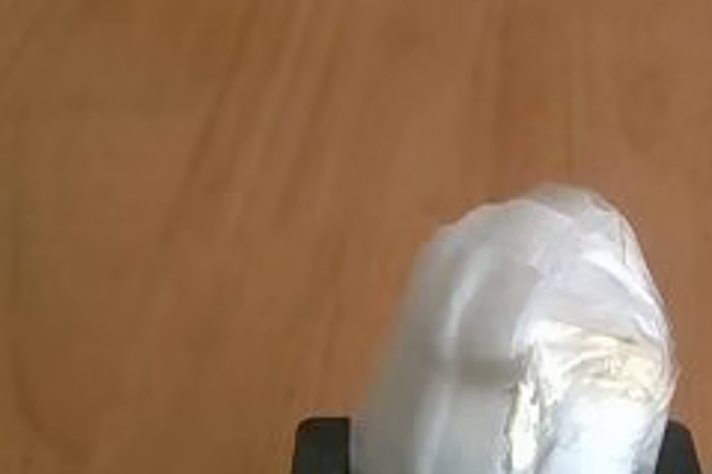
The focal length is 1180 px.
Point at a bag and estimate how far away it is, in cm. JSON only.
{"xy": [525, 386], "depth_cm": 13.8}
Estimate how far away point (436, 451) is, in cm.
14.2
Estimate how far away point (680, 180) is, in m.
0.29
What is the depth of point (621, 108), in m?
0.31
